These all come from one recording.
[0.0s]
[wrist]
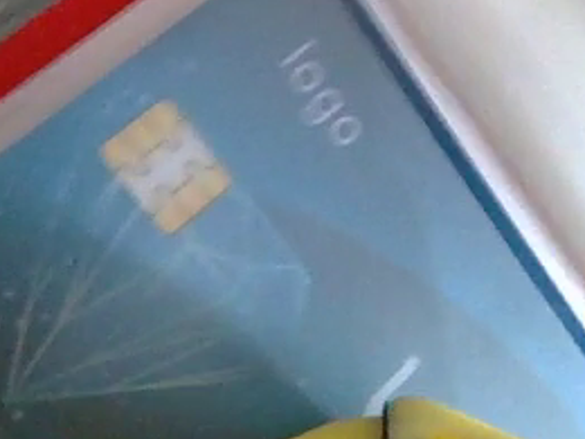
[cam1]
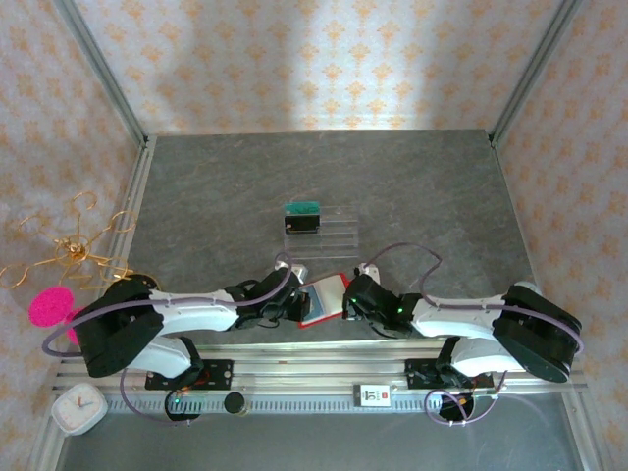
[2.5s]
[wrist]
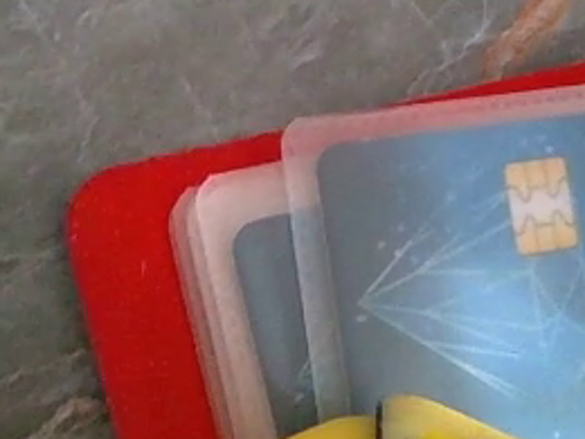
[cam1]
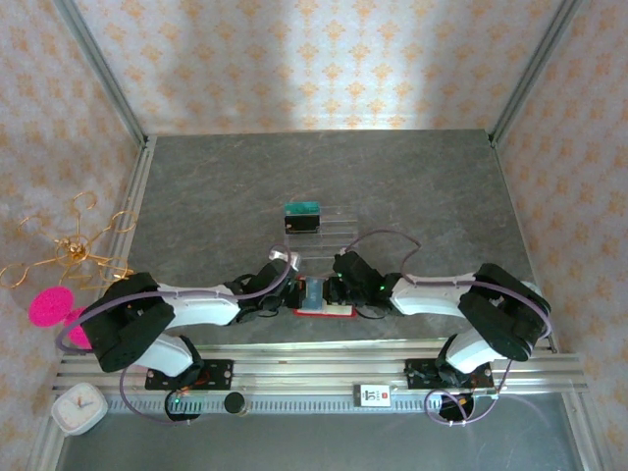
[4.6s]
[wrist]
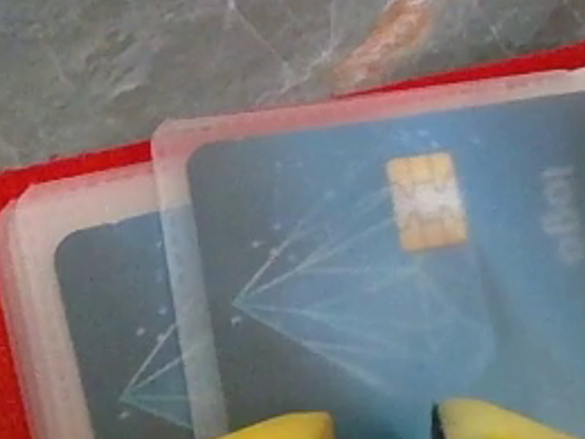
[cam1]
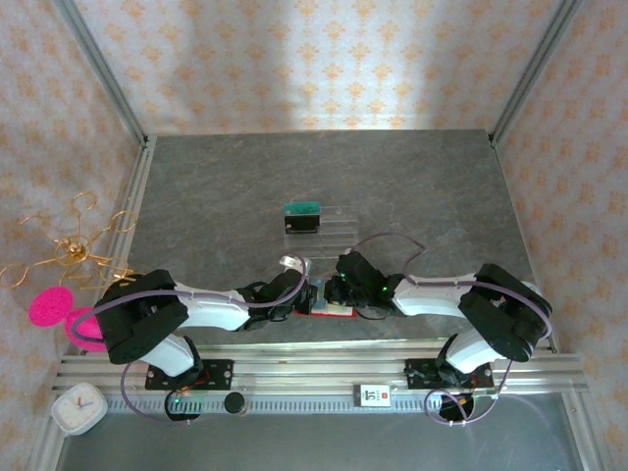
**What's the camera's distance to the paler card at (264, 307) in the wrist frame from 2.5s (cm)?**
9.8

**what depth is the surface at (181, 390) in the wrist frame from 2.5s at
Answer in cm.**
9.8

